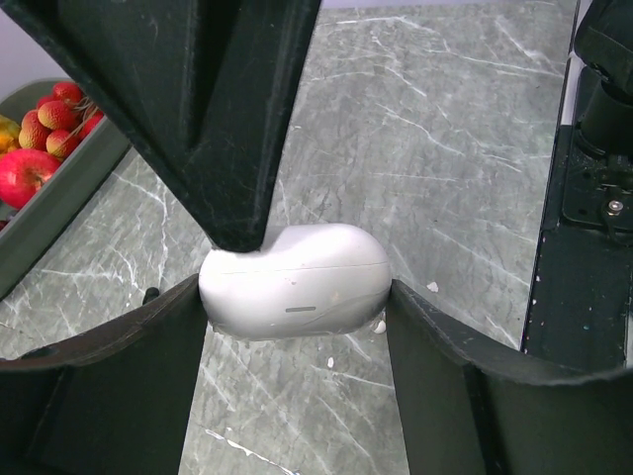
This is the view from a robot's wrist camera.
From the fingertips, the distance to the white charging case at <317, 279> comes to 2.6 centimeters.
